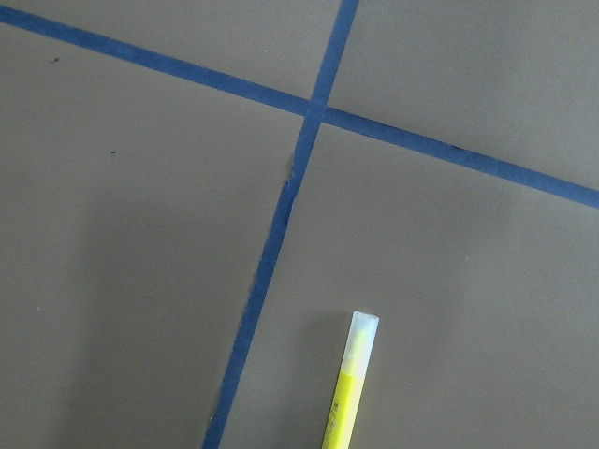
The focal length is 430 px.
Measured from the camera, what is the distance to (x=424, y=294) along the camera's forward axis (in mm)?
267

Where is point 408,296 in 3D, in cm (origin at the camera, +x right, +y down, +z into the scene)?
(6.6, 4.5, 26.7)

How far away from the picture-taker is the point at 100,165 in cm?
26.3

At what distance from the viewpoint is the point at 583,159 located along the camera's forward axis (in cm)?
26.4

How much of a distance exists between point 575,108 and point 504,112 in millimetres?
43

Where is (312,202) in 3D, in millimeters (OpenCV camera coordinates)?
(7, -13, 264)

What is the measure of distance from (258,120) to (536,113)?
16.9cm

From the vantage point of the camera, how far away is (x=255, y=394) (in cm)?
26.8

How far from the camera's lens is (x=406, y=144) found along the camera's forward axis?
26.3 cm

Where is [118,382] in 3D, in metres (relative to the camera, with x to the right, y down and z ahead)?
(-0.113, 0.099, 0.268)

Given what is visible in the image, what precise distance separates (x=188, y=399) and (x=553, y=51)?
0.309m

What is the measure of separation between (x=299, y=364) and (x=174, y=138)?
158mm

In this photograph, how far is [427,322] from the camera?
0.267m

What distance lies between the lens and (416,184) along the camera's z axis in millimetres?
264

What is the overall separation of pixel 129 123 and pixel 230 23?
86 millimetres

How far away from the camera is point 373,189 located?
0.866 ft

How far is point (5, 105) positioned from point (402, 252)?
258mm

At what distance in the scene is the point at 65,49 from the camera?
0.261 metres
